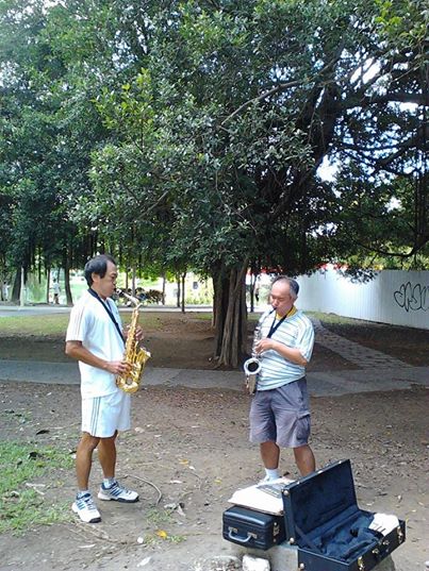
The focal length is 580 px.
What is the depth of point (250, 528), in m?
3.22
